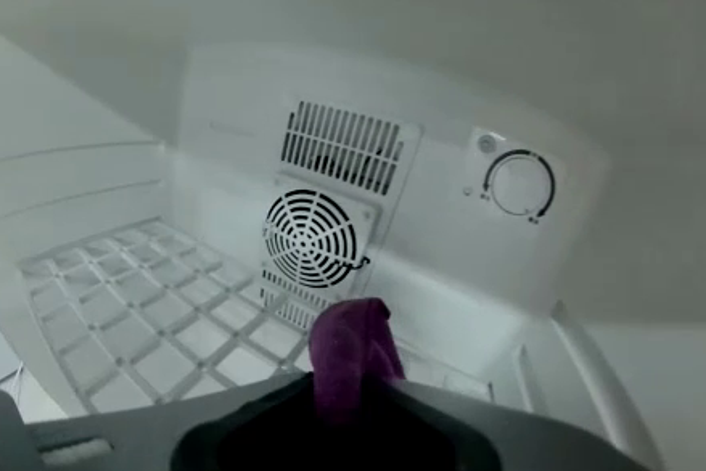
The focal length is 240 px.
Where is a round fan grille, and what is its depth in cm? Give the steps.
Position in the image: (316, 240)
Opposite edges: (278, 197), (343, 281)
Apparent size = √((343 − 278)² + (281 − 197)²) = 106 px
Physical size ≈ 7.7 cm
Distance from the camera = focal length × physical size / apparent size = 240 × 7.7 / 106 = 17.4 cm
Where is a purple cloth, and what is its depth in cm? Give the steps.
Position in the image: (356, 348)
Opposite edges: (338, 302), (361, 396)
Apparent size = √((361 − 338)² + (396 − 302)²) = 97 px
Physical size ≈ 4.3 cm
Distance from the camera = focal length × physical size / apparent size = 240 × 4.3 / 97 = 10.6 cm
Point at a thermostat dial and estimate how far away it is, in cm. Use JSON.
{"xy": [520, 184], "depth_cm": 11.1}
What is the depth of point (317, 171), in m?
0.154
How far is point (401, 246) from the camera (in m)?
0.150
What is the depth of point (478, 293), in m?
0.141
